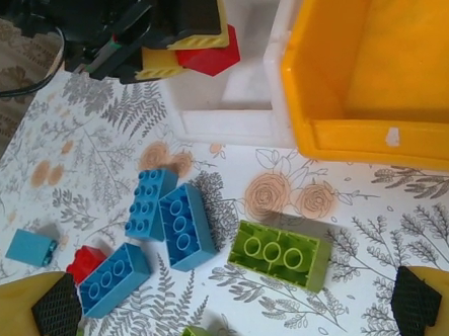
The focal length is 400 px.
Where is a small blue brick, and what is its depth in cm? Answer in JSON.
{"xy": [191, 246], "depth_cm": 30.7}
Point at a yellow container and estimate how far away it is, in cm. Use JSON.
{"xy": [395, 61], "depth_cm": 29.3}
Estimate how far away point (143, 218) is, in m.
0.35
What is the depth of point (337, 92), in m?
0.29
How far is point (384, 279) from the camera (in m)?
0.24
